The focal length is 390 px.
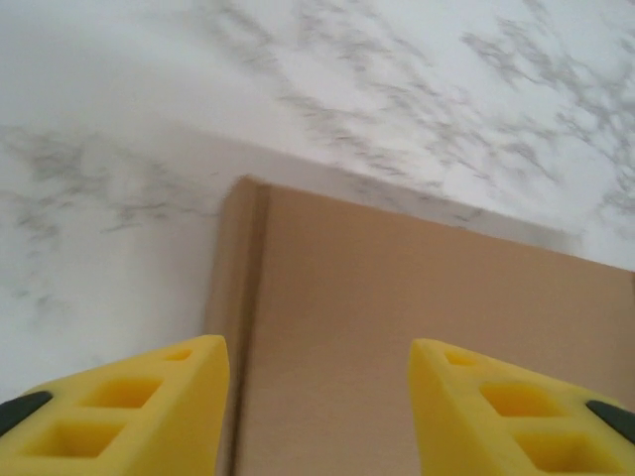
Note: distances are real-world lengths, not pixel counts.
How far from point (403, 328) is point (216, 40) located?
6.96 inches

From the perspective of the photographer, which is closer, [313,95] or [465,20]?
[313,95]

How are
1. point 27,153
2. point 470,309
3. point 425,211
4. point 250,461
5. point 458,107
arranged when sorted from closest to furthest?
point 250,461
point 27,153
point 470,309
point 425,211
point 458,107

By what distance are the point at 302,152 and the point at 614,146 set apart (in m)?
0.34

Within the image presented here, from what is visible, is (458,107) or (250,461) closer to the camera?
(250,461)

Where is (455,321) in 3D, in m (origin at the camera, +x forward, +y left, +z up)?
(0.186, -0.067, -0.041)

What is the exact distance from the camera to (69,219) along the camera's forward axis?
0.538 feet

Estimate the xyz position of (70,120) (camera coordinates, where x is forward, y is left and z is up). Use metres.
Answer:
(0.170, 0.109, 0.051)

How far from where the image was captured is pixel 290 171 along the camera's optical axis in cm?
21.5

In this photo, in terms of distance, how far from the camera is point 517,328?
20.5 centimetres

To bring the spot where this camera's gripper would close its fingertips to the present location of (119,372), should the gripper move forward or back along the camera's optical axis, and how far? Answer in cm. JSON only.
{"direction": "back", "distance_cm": 2.3}

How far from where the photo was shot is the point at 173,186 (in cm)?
18.5

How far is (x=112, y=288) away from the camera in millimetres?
167

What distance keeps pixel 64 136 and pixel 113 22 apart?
6.3 centimetres

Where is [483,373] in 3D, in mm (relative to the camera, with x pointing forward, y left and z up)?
(73, -32, -26)

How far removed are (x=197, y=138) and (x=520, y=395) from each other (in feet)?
0.58

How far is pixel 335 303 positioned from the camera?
15.8cm

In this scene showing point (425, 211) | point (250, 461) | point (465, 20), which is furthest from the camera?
point (465, 20)

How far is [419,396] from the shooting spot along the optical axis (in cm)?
8.7

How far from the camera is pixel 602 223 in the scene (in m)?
0.35

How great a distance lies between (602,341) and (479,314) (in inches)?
4.30

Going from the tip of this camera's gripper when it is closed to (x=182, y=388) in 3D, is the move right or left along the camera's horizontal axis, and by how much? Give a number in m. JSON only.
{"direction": "left", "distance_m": 0.024}

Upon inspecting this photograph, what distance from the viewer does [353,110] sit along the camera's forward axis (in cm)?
24.1

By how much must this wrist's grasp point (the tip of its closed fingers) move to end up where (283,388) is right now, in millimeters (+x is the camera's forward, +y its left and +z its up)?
(47, 13, -26)

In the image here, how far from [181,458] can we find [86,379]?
0.88 inches

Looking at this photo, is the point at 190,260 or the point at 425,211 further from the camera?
the point at 425,211

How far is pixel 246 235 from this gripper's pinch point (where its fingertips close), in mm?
66
